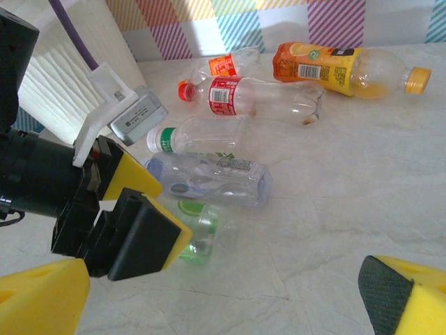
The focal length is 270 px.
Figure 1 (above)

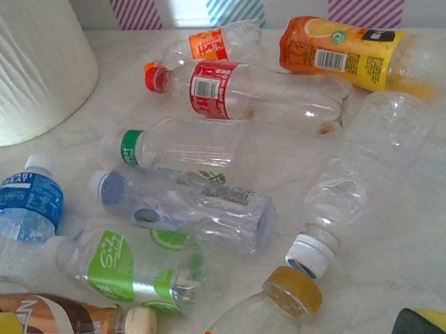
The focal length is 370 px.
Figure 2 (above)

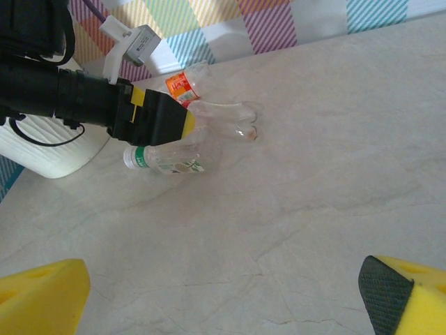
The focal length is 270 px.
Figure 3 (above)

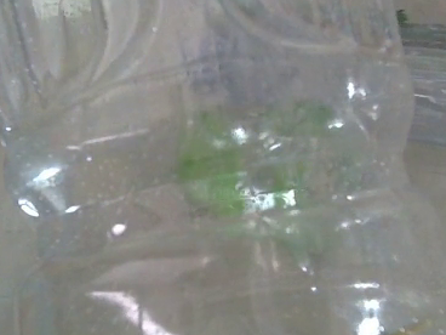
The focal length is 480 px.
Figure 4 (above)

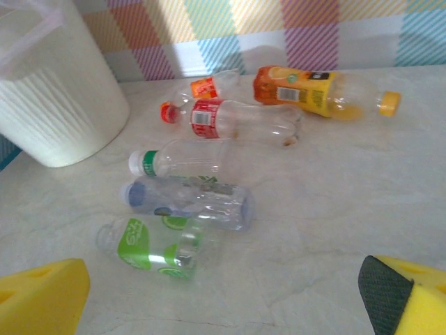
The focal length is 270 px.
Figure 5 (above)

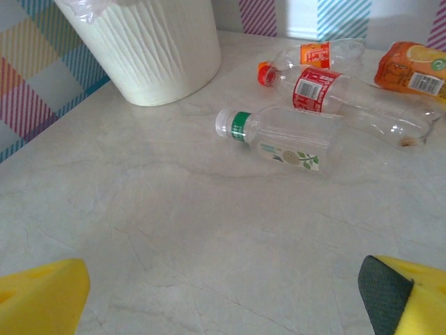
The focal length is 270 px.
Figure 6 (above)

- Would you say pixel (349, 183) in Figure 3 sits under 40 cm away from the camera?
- Yep.
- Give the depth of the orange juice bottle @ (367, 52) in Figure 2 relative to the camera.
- Around 37.8 cm.
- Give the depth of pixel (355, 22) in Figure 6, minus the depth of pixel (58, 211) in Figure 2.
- 8.2 cm.
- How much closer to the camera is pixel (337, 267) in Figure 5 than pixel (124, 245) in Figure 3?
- 13.8 cm.
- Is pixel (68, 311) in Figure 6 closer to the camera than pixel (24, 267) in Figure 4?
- Yep.
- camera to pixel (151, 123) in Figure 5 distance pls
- Around 53.7 cm.
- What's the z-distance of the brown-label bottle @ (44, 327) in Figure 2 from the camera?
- Around 26.1 cm.
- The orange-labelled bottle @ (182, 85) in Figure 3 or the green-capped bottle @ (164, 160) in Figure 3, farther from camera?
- The orange-labelled bottle.
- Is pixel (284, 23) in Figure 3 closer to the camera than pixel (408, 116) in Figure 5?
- Nope.
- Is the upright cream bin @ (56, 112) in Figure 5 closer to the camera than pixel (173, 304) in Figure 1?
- Nope.
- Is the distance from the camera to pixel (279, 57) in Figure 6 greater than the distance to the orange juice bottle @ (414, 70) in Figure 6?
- Yep.
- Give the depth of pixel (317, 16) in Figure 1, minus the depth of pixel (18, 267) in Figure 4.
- 10.9 cm.
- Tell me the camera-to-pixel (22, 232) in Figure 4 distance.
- Around 36.6 cm.
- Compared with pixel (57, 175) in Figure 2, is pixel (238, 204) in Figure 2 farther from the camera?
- Nope.
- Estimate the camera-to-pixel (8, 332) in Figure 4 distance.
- Around 32.3 cm.
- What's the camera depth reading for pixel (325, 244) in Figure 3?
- Around 30.2 cm.
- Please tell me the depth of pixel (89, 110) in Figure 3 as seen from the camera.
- Around 28.6 cm.
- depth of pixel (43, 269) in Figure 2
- Around 31.1 cm.
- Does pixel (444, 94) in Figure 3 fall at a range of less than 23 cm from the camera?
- Nope.
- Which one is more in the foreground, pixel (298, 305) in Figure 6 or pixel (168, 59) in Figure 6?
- Pixel (298, 305) in Figure 6.
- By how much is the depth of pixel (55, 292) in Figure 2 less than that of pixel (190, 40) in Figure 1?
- 29.3 cm.
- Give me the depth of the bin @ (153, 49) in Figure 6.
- Around 42.2 cm.
